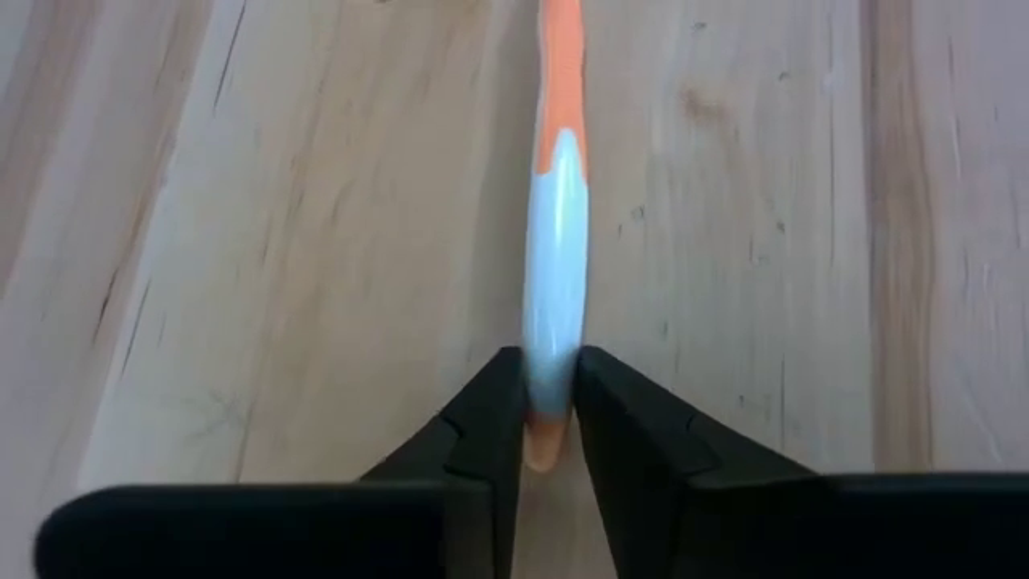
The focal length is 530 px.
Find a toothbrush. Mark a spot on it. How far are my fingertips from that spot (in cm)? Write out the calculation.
Where the fingertips would meet: at (562, 372), depth ≈ 10.9 cm
Toothbrush: at (558, 198), depth ≈ 9.0 cm
Ahead = object depth − fingertip depth = 9.0 − 10.9 = -1.9 cm
Right of the fingertips ≈ -0.2 cm
Down from the fingertips ≈ -3.3 cm
Total distance = √(ahead² + right² + down²) = √((-1.9)² + (-0.2)² + (-3.3)²) = 3.8 cm
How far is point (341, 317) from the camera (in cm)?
11.0
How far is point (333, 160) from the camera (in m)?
0.119
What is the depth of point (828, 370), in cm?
8.9
